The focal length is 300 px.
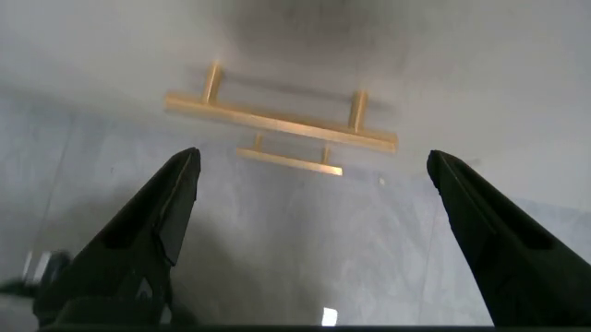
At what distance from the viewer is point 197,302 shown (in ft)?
1.914

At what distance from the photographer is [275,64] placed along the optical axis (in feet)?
0.551

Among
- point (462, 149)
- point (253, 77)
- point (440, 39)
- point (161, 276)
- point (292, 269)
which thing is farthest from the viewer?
point (292, 269)

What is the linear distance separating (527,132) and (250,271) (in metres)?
0.494

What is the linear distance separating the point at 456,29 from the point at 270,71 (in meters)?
0.102

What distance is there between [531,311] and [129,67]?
10.47 inches

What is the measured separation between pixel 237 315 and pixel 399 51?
0.576m

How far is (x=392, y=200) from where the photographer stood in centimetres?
57.4

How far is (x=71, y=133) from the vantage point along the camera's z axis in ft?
1.996

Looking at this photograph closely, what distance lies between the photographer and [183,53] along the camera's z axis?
0.595 feet

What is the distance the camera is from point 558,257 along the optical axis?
7.3 cm

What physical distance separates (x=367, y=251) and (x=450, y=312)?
0.180 m

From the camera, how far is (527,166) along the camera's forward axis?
27.9 centimetres

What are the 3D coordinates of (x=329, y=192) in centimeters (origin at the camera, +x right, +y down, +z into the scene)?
(6.6, 5.4, 57.9)

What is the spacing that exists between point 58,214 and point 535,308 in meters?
0.740

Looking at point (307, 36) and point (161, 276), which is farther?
point (307, 36)

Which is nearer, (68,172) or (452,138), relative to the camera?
(452,138)

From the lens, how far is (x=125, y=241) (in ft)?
0.262

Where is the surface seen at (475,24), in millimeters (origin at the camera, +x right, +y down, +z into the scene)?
(63, -49, 105)

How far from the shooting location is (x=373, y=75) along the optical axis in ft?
0.521

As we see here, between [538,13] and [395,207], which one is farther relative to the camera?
[395,207]

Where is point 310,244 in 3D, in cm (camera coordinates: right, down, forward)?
(3.0, 15.1, 56.6)

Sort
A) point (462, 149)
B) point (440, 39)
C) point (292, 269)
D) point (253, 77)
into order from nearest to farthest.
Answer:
point (440, 39)
point (253, 77)
point (462, 149)
point (292, 269)
